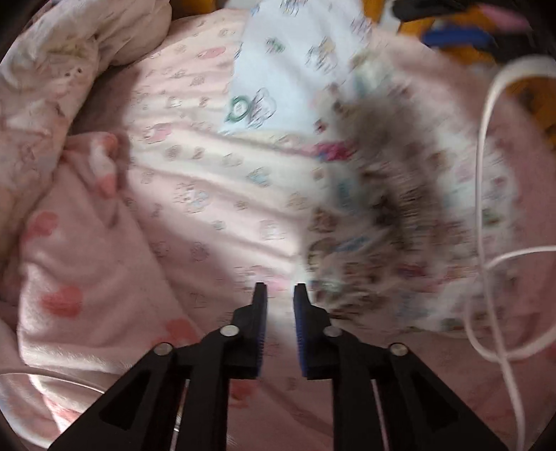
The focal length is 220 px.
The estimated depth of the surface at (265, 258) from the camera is 200mm.
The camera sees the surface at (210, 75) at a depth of 227mm.
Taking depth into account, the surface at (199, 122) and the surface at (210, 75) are 79mm apart.
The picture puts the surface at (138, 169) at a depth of 214mm.
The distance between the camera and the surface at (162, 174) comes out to 213mm.
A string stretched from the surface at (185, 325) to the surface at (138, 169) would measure 182mm.
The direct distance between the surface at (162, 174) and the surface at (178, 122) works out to 69mm.
